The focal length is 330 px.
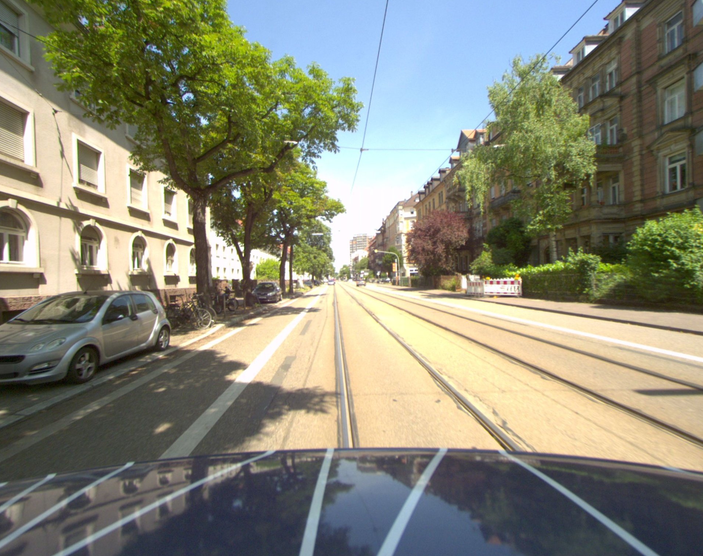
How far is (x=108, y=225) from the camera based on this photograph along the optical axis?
1275 cm

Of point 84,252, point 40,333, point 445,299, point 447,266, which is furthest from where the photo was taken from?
point 447,266

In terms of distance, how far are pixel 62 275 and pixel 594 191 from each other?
26.1m

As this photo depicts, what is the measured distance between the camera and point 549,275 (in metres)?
18.2

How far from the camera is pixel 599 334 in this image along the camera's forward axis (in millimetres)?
9870

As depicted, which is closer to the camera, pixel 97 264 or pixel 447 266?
pixel 97 264

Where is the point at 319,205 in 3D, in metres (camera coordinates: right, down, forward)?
(-2.63, -5.76, 26.54)

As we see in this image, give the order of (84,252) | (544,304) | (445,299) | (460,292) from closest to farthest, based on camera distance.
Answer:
(84,252)
(544,304)
(445,299)
(460,292)

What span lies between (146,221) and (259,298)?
8.68 meters

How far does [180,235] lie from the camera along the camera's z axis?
18978mm

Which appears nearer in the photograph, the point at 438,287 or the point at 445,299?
the point at 445,299

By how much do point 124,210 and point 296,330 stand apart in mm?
9661

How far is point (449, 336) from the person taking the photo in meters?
9.72

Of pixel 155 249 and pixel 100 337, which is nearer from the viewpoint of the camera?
pixel 100 337

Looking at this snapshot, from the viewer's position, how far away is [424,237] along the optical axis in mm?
37021

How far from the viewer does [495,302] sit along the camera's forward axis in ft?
67.1

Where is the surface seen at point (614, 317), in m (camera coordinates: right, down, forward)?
(9.36, 1.42, 12.60)

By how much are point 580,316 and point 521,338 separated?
18.1ft

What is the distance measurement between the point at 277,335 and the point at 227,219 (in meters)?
11.0

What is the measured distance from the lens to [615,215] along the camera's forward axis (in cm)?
2032

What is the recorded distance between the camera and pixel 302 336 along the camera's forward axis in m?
9.54

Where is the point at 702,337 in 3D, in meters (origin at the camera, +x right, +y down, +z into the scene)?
(8.69, 1.48, 8.90)

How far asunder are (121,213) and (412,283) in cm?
3892
